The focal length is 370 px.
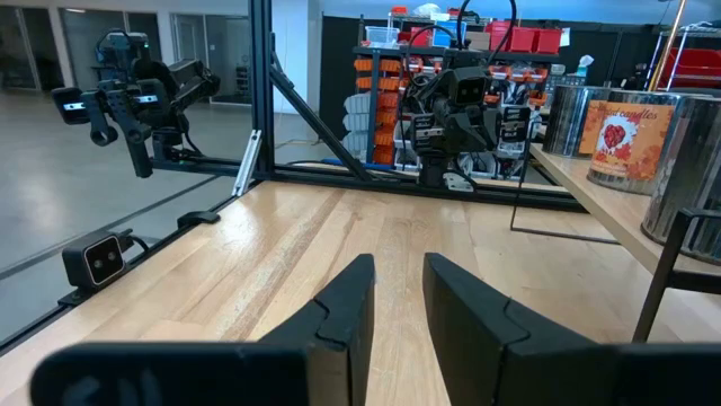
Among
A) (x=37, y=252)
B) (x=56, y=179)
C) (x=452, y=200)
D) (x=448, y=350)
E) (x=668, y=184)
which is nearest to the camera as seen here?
(x=448, y=350)

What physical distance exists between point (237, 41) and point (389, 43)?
2.52 m

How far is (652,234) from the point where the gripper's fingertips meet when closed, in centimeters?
21.9

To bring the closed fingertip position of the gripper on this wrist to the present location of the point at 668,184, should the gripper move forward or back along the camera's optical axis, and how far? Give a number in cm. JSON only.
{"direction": "forward", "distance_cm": 11.5}

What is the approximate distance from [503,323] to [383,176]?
0.73 metres

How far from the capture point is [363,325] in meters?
0.07

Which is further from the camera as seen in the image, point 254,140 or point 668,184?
point 254,140

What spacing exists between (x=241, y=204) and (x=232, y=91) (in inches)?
174.31

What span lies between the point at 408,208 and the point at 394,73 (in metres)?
2.34

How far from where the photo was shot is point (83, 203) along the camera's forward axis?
104.34 inches

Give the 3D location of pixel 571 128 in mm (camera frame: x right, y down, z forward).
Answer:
(268, -97, 459)

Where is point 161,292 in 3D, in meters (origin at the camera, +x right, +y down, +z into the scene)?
(-0.220, 0.097, 0.395)

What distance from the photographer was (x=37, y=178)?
3013 mm

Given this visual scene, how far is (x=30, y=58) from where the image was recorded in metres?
4.27

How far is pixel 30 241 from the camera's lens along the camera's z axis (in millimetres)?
2102

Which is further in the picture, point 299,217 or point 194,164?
point 194,164

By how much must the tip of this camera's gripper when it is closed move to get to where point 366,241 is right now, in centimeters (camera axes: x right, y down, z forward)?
(-0.3, 3.8, 43.1)

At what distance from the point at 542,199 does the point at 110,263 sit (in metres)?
0.72

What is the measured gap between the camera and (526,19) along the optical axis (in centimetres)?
406.6

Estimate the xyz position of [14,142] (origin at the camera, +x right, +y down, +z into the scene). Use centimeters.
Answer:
(-373.6, -65.7, 385.1)

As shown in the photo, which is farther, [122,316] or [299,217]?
[299,217]

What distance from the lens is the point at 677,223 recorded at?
0.19 m

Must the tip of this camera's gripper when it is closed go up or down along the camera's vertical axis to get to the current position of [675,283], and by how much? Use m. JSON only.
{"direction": "down", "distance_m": 0.025}

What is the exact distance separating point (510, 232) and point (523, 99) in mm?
1785

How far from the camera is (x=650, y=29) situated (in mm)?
3900

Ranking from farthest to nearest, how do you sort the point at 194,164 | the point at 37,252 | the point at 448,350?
the point at 37,252
the point at 194,164
the point at 448,350

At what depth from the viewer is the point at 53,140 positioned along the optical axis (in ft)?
13.24
